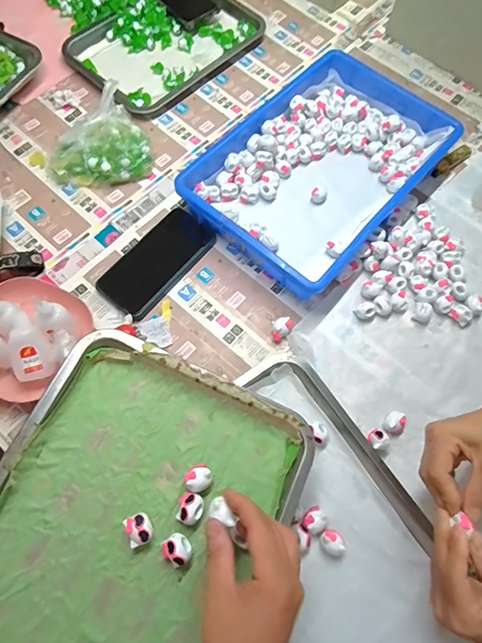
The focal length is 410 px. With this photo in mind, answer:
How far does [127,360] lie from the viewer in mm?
425

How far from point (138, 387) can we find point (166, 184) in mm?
321

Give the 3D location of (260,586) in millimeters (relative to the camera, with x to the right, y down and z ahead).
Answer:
(14, 187, 292)

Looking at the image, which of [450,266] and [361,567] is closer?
[361,567]

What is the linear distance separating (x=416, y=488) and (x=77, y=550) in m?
0.356

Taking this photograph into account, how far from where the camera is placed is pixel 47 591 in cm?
35.5

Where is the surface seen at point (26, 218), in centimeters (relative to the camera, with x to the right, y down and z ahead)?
(-30.0, -14.3, 57.7)

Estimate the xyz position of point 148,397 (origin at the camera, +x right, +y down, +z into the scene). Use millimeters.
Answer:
(-94, 78, 422)

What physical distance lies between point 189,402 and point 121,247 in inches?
10.10

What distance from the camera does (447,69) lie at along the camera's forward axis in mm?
712

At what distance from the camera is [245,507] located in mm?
329

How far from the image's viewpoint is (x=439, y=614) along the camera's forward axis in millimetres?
356

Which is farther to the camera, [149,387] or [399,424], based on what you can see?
[399,424]

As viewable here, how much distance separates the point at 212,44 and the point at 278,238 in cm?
40.3

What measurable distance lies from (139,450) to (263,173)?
1.355ft

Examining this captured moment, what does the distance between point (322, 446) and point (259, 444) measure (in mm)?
98

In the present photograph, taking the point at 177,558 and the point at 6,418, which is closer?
the point at 177,558

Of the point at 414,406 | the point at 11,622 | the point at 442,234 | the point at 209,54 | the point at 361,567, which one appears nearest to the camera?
the point at 11,622

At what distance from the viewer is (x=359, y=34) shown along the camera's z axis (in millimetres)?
743

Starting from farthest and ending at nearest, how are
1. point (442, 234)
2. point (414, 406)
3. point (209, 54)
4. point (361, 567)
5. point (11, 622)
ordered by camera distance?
point (209, 54) → point (442, 234) → point (414, 406) → point (361, 567) → point (11, 622)

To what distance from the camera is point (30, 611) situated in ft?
1.142

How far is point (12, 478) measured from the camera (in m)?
0.366

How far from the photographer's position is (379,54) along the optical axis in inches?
28.71
